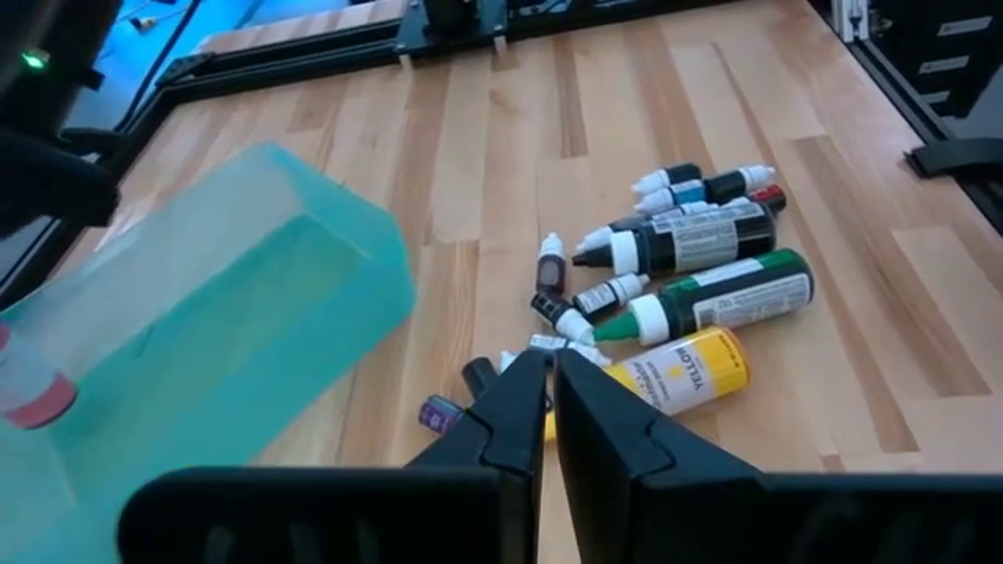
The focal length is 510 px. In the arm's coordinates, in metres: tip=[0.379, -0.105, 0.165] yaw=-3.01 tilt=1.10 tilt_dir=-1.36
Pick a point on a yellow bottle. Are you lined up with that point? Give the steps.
Yellow bottle: pixel (691, 370)
Where the gripper would land if it went straight down: below the image
Error right in the image ≈ 0.062 m
Error up in the image ≈ 0.078 m
Image right, in the arm's axes = (cos(yaw), sin(yaw)) = (cos(-3.01), sin(-3.01)) = (-0.991, -0.131)
Image up, in the arm's axes = (-sin(yaw), cos(yaw)) = (0.131, -0.991)
Move = error right × image right + error up × image up = 0.062 × (-0.991, -0.131) + 0.078 × (0.131, -0.991) = (-0.051, -0.085) m
New position = tip + move = (0.379, -0.105) + (-0.051, -0.085) = (0.328, -0.190) m
Distance to move = √((-0.051)² + (-0.085)²) = 0.099 m
Lined up (within 0.02 m)? 0.099 ≥ 0.02, so no
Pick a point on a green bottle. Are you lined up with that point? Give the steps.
Green bottle: pixel (749, 290)
Where the gripper would land if it went straight down: below the image
Error right in the image ≈ 0.103 m
Error up in the image ≈ 0.122 m
Image right, in the arm's axes = (cos(yaw), sin(yaw)) = (cos(-3.01), sin(-3.01)) = (-0.991, -0.131)
Image up, in the arm's axes = (-sin(yaw), cos(yaw)) = (0.131, -0.991)
Move = error right × image right + error up × image up = 0.103 × (-0.991, -0.131) + 0.122 × (0.131, -0.991) = (-0.086, -0.134) m
New position = tip + move = (0.379, -0.105) + (-0.086, -0.134) = (0.293, -0.239) m
Distance to move = √((-0.086)² + (-0.134)²) = 0.159 m
Lined up (within 0.02 m)? 0.159 ≥ 0.02, so no
